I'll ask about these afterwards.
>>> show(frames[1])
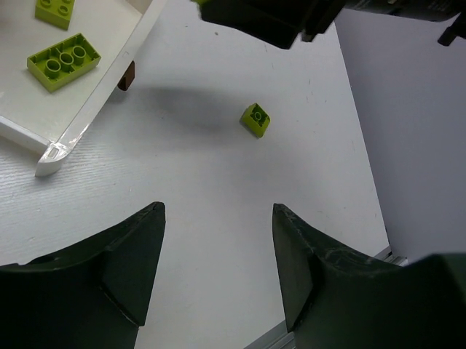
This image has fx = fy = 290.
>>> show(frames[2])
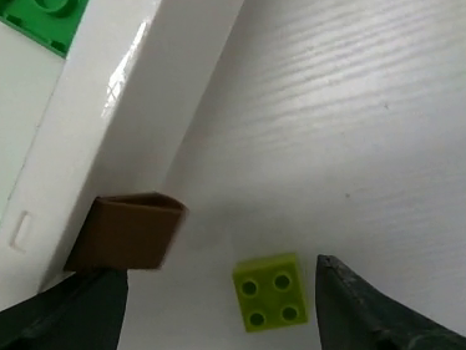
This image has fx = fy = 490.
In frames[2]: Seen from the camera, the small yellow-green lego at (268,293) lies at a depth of 23 cm.
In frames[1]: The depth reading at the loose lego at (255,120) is 46 cm.
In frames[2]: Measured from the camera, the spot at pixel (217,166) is 25 cm away.
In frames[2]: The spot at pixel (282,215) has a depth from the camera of 25 cm.
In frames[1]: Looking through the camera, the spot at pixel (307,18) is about 23 cm away.
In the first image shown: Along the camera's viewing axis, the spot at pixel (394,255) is 74 cm out.
